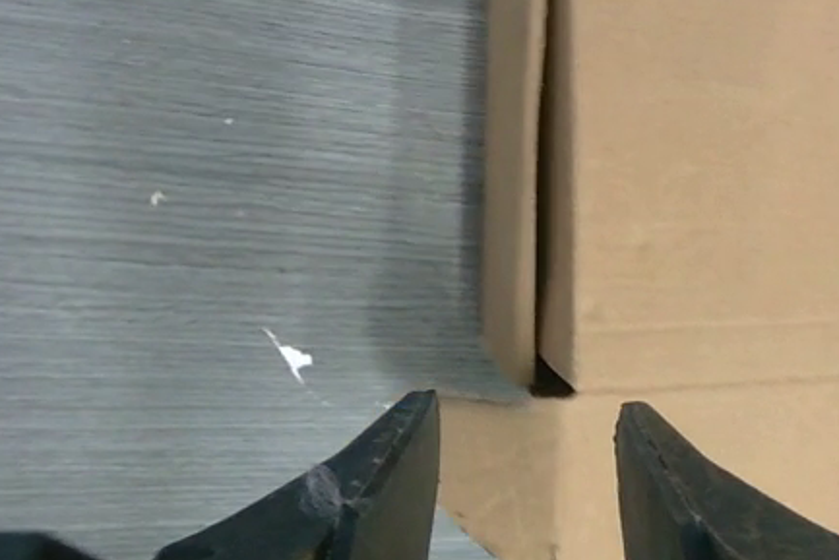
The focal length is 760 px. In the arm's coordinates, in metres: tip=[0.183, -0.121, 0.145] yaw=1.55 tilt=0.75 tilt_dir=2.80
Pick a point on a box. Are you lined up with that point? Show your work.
Box: at (816, 198)
Going straight down, the gripper lands at: (417, 301)
Gap right in the image ~ 0.111 m
Gap up in the image ~ 0.040 m
Image right, in the arm's axes = (cos(yaw), sin(yaw)) = (cos(1.55), sin(1.55)) = (0.021, 1.000)
Image up, in the arm's axes = (-sin(yaw), cos(yaw)) = (-1.000, 0.021)
Move = gap right * image right + gap up * image up = 0.111 * (0.021, 1.000) + 0.040 * (-1.000, 0.021) = (-0.038, 0.112) m
New position = tip + move = (0.183, -0.121) + (-0.038, 0.112) = (0.145, -0.009) m
Distance to move = sqrt((-0.038)**2 + 0.112**2) = 0.118 m
Lined up (within 0.02 m)? 0.118 >= 0.02, so no
